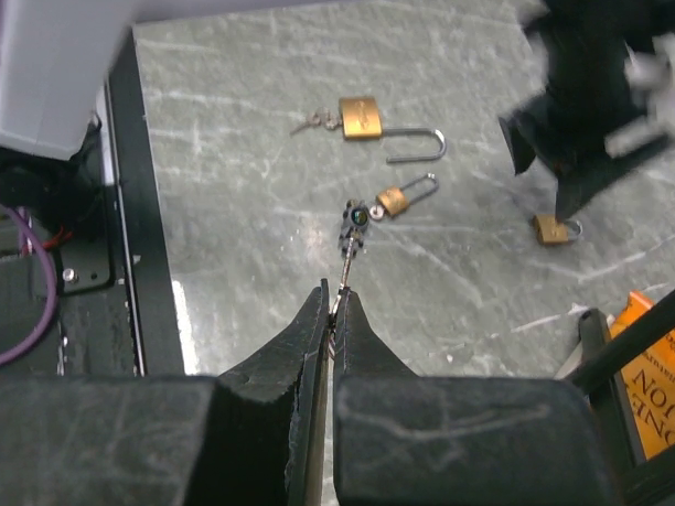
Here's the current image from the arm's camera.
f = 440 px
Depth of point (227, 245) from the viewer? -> 46.6 cm
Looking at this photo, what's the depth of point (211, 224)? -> 47.4 cm
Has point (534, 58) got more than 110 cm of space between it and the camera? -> nope
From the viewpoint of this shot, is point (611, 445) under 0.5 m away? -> yep
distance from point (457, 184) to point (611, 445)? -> 33.3 cm
